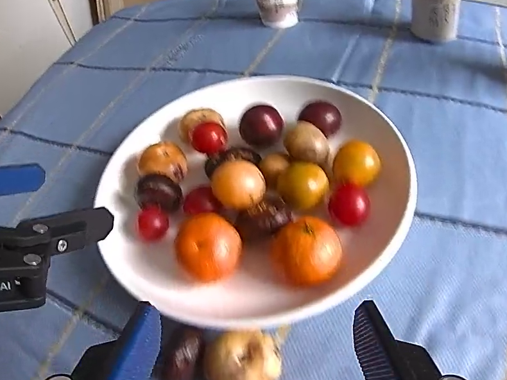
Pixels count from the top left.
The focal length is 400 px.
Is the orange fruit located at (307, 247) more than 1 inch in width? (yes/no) yes
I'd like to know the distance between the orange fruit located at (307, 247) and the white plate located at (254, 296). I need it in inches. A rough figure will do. about 2 inches
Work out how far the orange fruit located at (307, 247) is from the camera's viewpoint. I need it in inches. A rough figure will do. about 10 inches
